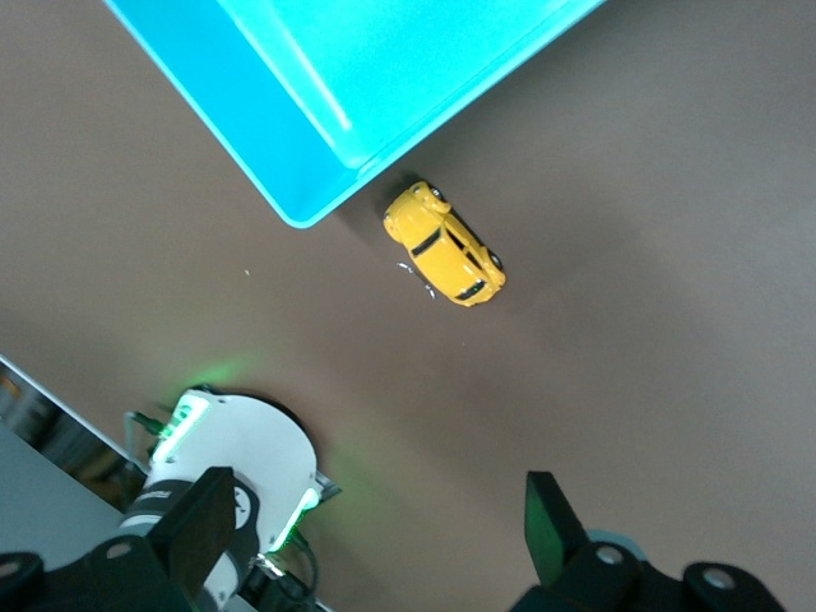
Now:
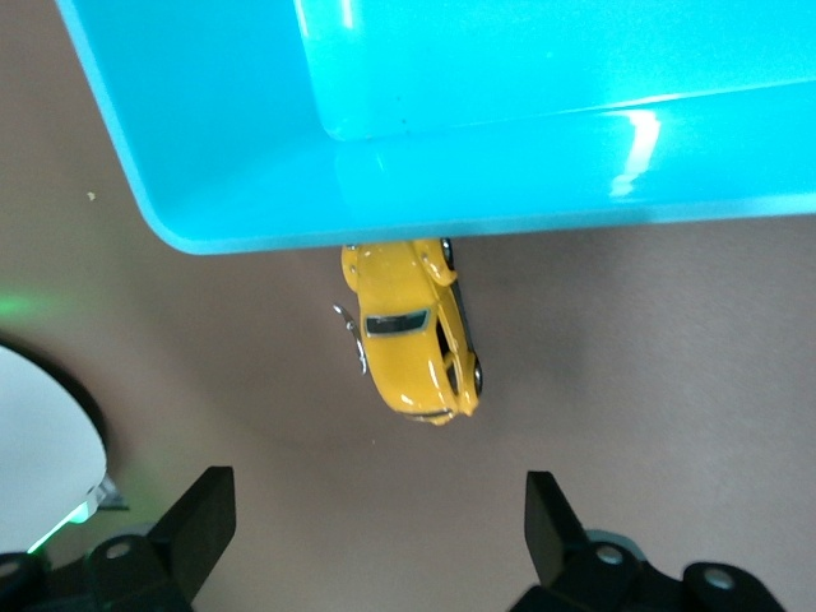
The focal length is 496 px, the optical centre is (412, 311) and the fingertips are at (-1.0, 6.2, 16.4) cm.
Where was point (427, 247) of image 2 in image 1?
[423, 194]
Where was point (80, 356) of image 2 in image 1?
[280, 385]
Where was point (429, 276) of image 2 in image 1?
[432, 210]
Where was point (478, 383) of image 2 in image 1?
[498, 264]
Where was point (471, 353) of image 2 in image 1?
[483, 247]
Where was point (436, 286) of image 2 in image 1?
[439, 213]
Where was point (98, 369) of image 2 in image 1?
[292, 389]
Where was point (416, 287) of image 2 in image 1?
[427, 219]
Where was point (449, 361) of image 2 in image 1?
[466, 250]
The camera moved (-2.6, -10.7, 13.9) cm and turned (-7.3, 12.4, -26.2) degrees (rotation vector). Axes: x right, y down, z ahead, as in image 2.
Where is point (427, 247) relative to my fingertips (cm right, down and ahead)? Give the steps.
Match in image 1: (423, 194)
Lens distortion: small
Without the rotation = (423, 194) rotated by (7.3, -12.4, 26.2) degrees = (385, 119)
Shift in y = 119 - 247 = -128 px
Pixels from centre = 119 - 311 = -192 px
Depth = (focal length * move down - pixels from centre * move ahead) / shift = (496 * (-10.7) - (-192) * 13.9) / (-128) = (-5307.2 - (-2668.8)) / (-128) = -2638.4 / (-128) = 20.6 cm
Right of the camera = (x - centre x) * depth / focal length = (427 - 412) * 20.6 / 496 = 0.6 cm
Down from the camera = (y - centre y) * depth / focal length = (247 - 311) * 20.6 / 496 = -2.7 cm
From the fingertips = (right, down, depth) - fingertips = (0.6, -2.7, 20.6) - (-1.0, 6.2, 16.4) = (1.6, -8.9, 4.2) cm
Between the fingers? no
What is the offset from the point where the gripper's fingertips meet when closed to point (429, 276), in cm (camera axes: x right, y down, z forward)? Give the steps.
Match in image 1: (432, 210)
Lens distortion: small
Without the rotation = (432, 210) rotated by (7.3, -12.4, 26.2) degrees = (386, 139)
Shift in y = 139 - 276 = -137 px
Pixels from centre = 139 - 311 = -172 px
Depth = (focal length * move down - pixels from centre * move ahead) / shift = (496 * (-10.7) - (-172) * 13.9) / (-137) = (-5307.2 - (-2390.8)) / (-137) = -2916.4 / (-137) = 21.3 cm
Right of the camera = (x - centre x) * depth / focal length = (429 - 412) * 21.3 / 496 = 0.7 cm
Down from the camera = (y - centre y) * depth / focal length = (276 - 311) * 21.3 / 496 = -1.5 cm
From the fingertips = (right, down, depth) - fingertips = (0.7, -1.5, 21.3) - (-1.0, 6.2, 16.4) = (1.7, -7.7, 4.9) cm
Between the fingers? no
